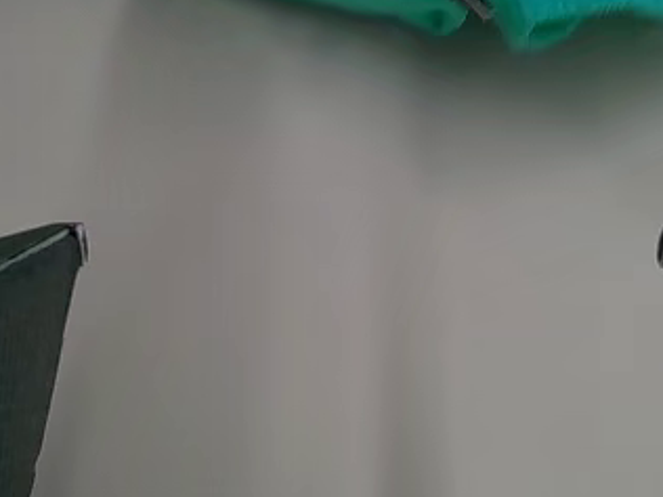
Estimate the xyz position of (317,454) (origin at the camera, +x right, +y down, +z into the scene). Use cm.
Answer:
(-0.3, 4.7, 19.7)

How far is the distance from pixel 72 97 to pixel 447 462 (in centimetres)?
16.4

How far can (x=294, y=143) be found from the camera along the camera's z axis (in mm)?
246

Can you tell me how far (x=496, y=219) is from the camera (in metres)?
0.222

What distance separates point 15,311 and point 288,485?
123mm

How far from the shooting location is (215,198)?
0.239 metres

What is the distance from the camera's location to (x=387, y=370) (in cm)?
20.5

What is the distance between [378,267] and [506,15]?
7.5cm

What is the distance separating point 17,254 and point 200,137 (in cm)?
17.0

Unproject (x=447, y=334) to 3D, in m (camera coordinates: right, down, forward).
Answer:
(0.029, 0.021, 0.207)

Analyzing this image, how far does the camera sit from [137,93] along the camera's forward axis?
0.262 meters

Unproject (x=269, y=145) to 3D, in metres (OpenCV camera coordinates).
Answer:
(-0.019, -0.031, 0.247)

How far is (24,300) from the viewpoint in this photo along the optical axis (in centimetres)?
8.4

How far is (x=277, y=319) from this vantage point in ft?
0.709

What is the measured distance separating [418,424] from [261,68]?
12.7 centimetres

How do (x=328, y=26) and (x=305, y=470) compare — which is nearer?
(x=305, y=470)

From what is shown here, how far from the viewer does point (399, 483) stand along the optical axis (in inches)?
7.49

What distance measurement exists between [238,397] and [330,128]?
8.6 cm

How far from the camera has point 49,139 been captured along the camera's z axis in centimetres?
25.3
